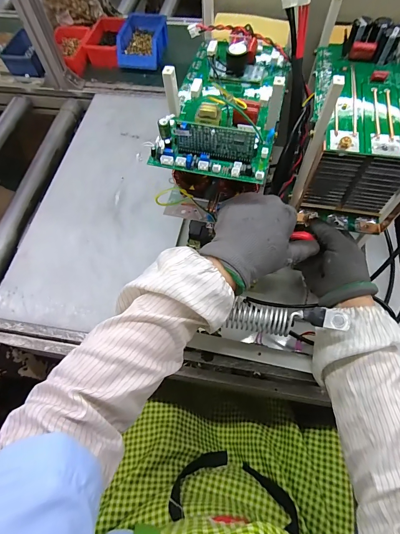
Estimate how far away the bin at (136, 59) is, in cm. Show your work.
Edge pixels: (142, 13), (142, 70)
Real size: about 15.2 cm
Size in pixels = 70 - 13 = 57 px
Focal length: about 300 px
Distance = focal length * real size / size in pixels = 300 * 15.2 / 57 = 80.0 cm
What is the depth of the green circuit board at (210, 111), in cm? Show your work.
Edge pixels: (256, 40), (227, 179)
Real size: about 16.0 cm
Size in pixels = sqrt((256 - 227)^2 + (179 - 40)^2) = 142 px
Distance = focal length * real size / size in pixels = 300 * 16.0 / 142 = 33.8 cm
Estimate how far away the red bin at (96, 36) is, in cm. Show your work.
Edge pixels: (104, 16), (104, 68)
Real size: about 14.2 cm
Size in pixels = 68 - 16 = 52 px
Distance = focal length * real size / size in pixels = 300 * 14.2 / 52 = 81.9 cm
